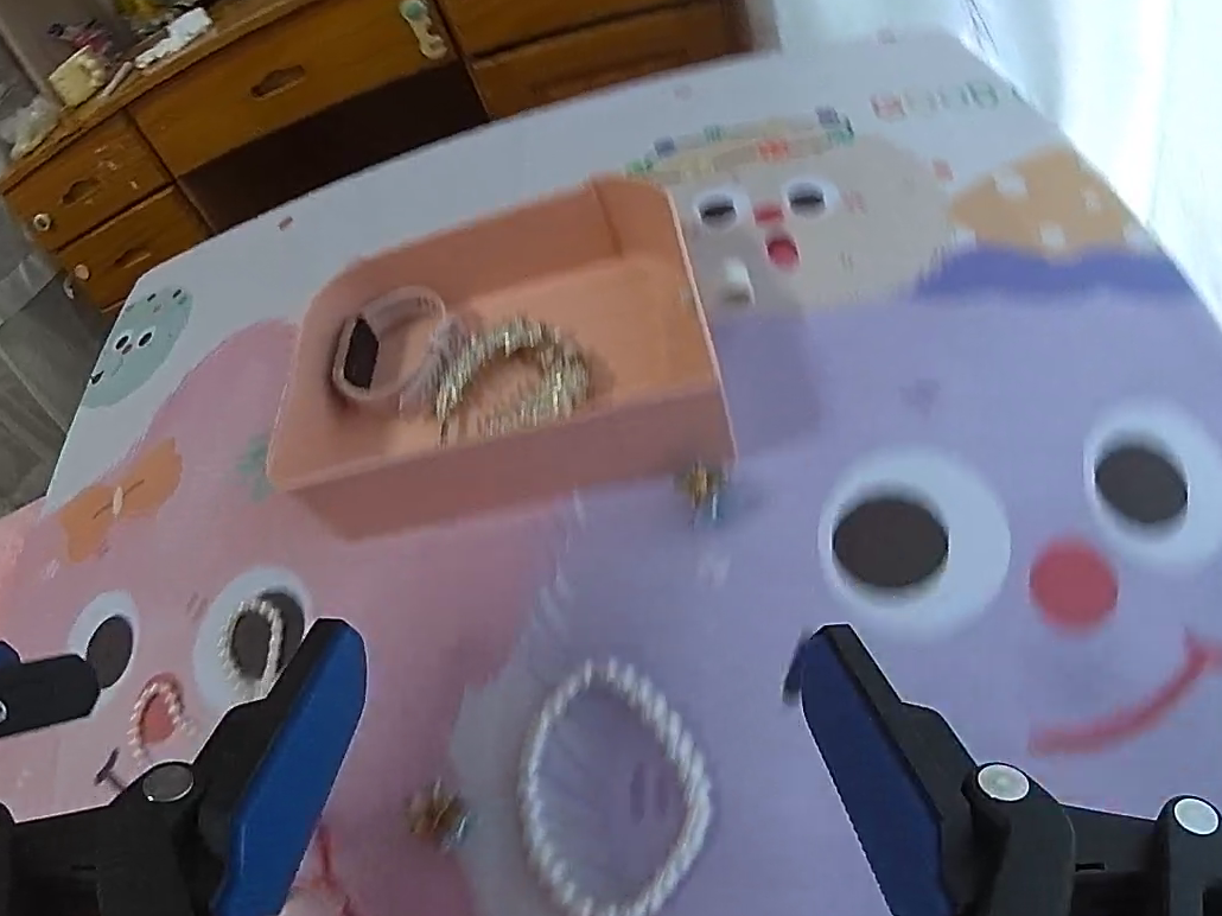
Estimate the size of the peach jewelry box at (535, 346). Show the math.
Actual span ≈ 18.3 cm
Edge pixels: (284, 397), (704, 313)
Span in the image = √((704 − 284)² + (397 − 313)²) = 428 px
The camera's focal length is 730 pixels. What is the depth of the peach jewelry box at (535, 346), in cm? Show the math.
Depth = focal length × actual span / span in the image = 730 × 18.3 / 428 = 31.2 cm
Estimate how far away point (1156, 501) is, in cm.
20.0
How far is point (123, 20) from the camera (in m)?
1.07
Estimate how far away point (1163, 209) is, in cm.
24.5
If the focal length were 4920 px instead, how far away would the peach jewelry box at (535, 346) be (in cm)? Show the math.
Depth = focal length × actual span / span in the image = 4920 × 18.3 / 428 = 210.4 cm
